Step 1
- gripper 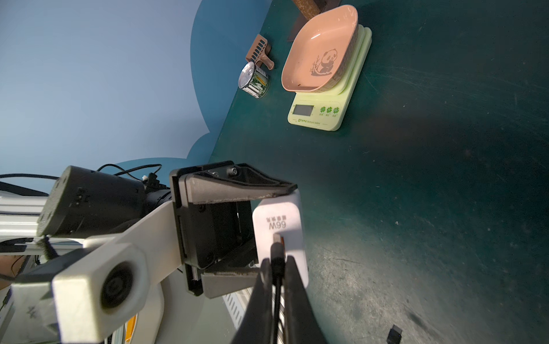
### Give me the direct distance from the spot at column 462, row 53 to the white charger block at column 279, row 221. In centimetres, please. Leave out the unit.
31.4

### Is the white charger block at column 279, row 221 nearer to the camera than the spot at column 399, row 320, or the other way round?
white charger block at column 279, row 221

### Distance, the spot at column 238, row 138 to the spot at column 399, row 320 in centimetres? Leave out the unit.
52.9

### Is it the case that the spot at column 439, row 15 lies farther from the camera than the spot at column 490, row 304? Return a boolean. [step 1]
true

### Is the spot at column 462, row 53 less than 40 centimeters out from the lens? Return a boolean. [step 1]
true

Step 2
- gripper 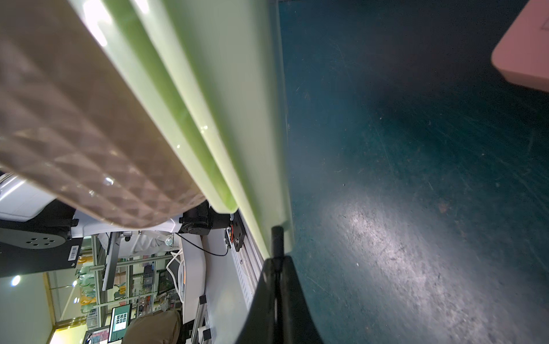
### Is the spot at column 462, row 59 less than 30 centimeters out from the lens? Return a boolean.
true

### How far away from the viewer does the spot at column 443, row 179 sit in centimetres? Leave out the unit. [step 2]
15.7

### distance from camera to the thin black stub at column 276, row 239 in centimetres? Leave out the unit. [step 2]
9.5

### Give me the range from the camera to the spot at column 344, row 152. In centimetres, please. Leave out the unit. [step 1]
32.8

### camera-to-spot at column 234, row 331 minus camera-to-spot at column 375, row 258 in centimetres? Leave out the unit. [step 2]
33.9

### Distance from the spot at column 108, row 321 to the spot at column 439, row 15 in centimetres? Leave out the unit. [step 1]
45.7

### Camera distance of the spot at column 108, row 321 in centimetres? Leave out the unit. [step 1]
10.4

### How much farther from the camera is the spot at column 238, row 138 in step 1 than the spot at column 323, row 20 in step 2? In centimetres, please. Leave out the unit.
34.1

